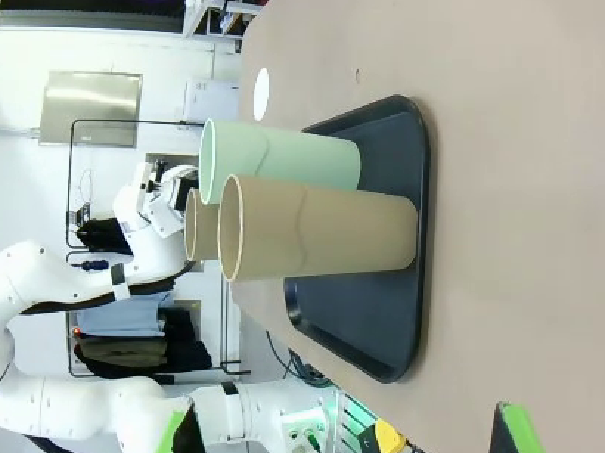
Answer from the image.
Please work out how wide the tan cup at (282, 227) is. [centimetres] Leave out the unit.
7.0
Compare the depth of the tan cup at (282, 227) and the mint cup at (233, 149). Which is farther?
mint cup
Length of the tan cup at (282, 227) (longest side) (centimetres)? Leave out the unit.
16.9
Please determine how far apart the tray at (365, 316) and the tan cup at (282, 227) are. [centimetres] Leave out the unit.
18.4
